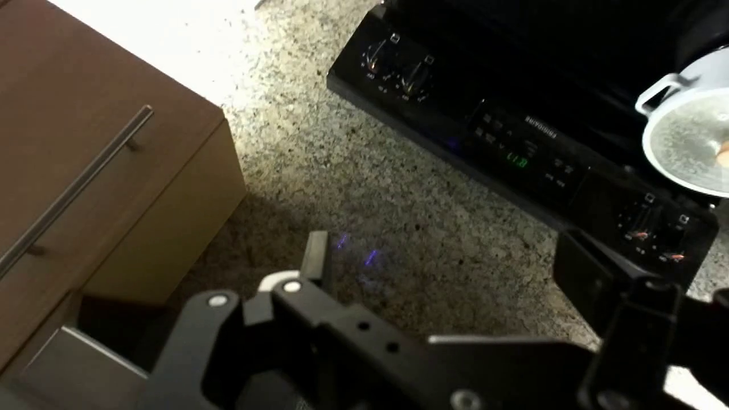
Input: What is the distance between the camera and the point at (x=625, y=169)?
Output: 766 millimetres
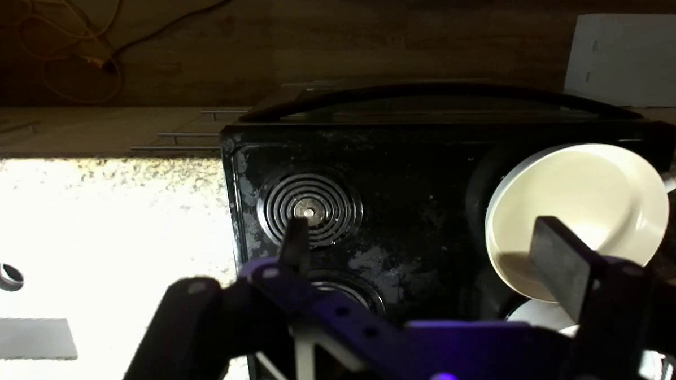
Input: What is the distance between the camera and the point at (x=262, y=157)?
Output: 705 millimetres
